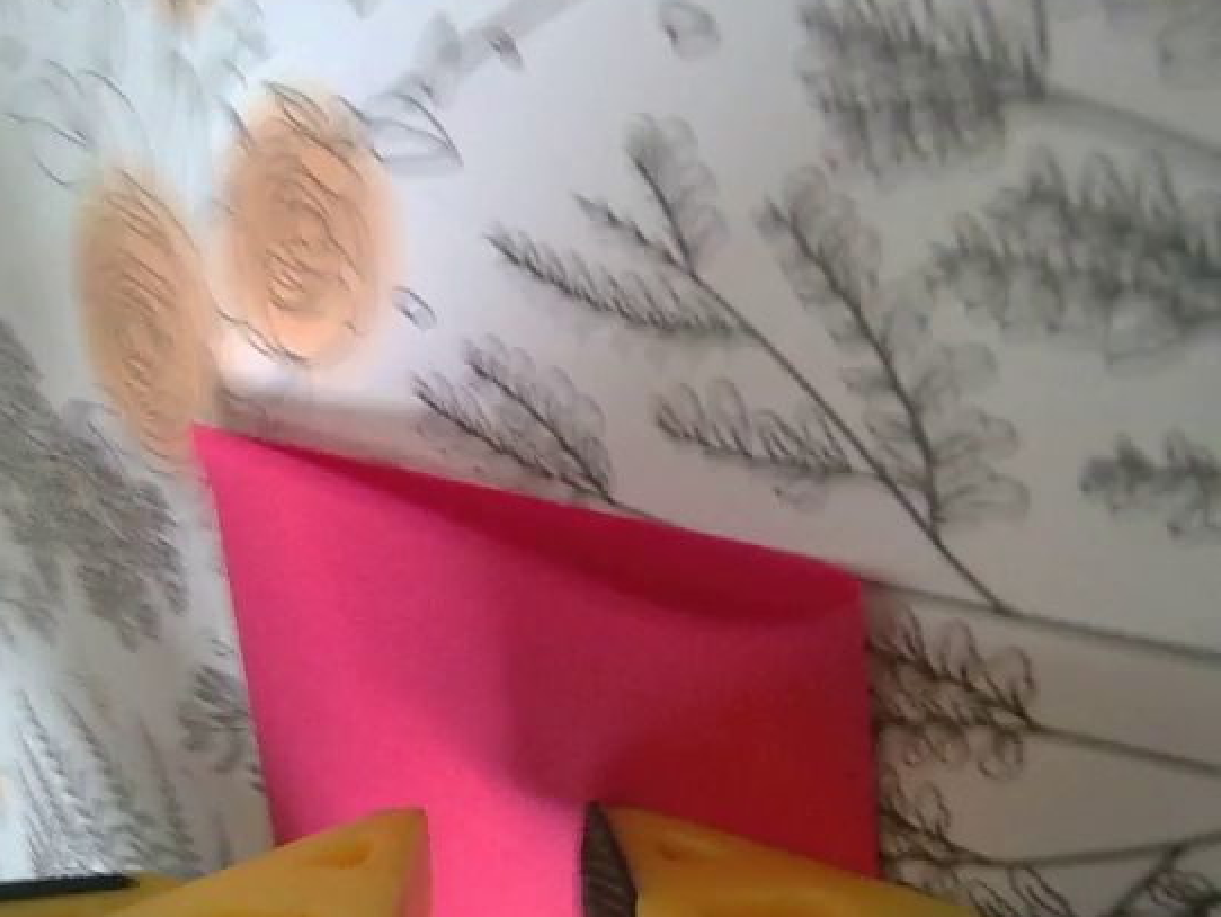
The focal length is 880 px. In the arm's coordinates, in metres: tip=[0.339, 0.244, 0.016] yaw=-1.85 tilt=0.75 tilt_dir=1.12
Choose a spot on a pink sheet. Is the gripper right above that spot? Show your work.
Pink sheet: pixel (483, 656)
Where the gripper would land: (545, 822)
Gap right in the image ~ -0.007 m
Gap up in the image ~ 0.019 m
Image right, in the arm's axes = (cos(yaw), sin(yaw)) = (cos(-1.85), sin(-1.85)) = (-0.276, -0.961)
Image up, in the arm's axes = (-sin(yaw), cos(yaw)) = (0.961, -0.276)
Move = gap right * image right + gap up * image up = -0.007 * (-0.276, -0.961) + 0.019 * (0.961, -0.276) = (0.020, 0.001) m
New position = tip + move = (0.339, 0.244) + (0.020, 0.001) = (0.359, 0.245) m
Distance to move = sqrt(0.020**2 + 0.001**2) = 0.02002 m
Lined up (within 0.02 m)? 0.02002 >= 0.02, so no
